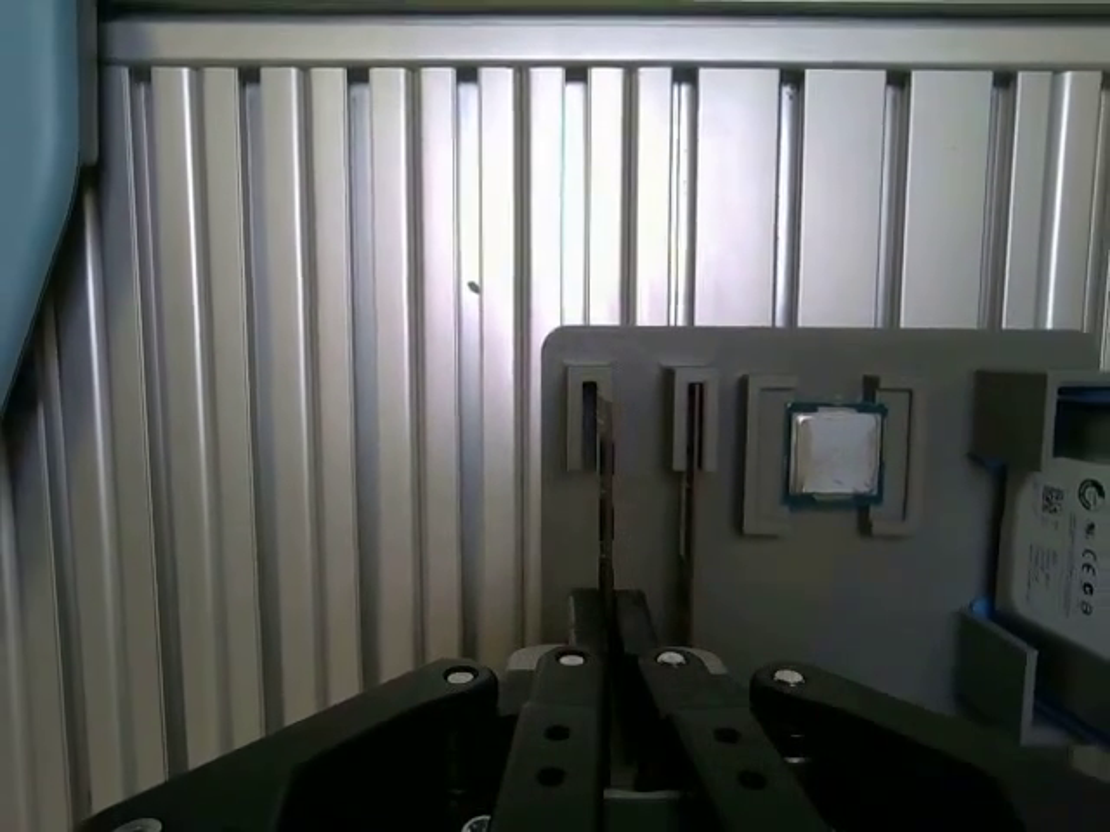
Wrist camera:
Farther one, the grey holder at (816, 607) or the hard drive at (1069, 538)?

grey holder

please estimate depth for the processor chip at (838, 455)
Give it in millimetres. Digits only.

241

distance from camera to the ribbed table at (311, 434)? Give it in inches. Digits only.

10

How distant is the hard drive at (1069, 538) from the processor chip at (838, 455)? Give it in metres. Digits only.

0.07

